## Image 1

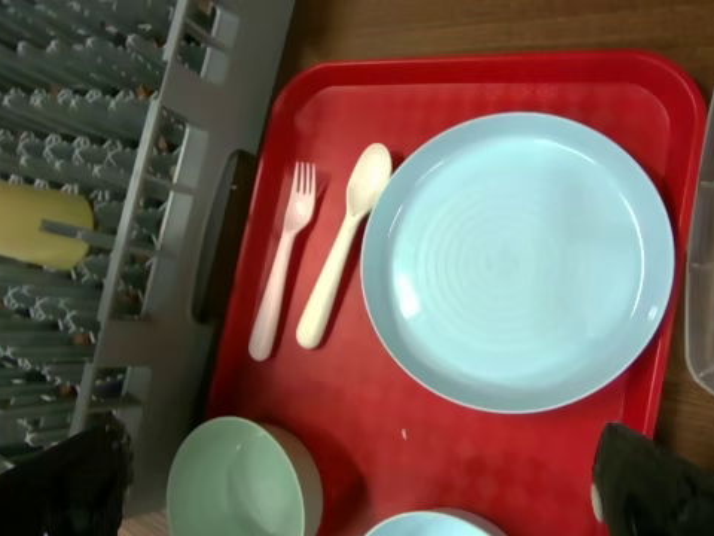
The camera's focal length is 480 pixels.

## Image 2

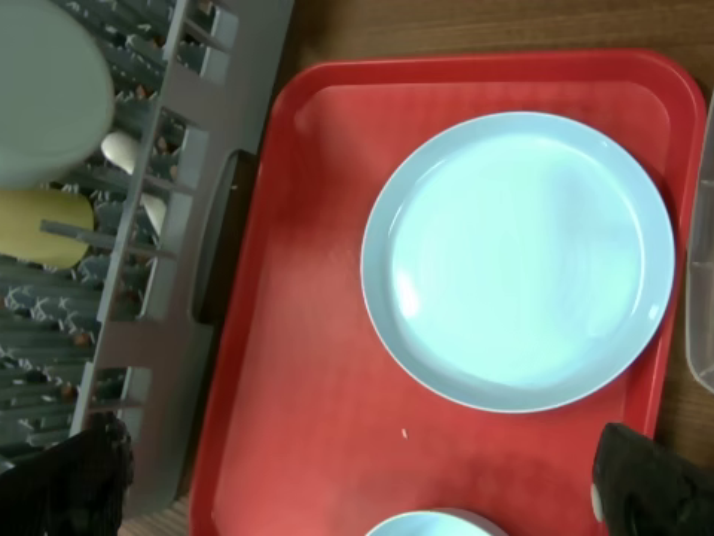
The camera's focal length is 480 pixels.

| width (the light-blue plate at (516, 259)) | 185 mm |
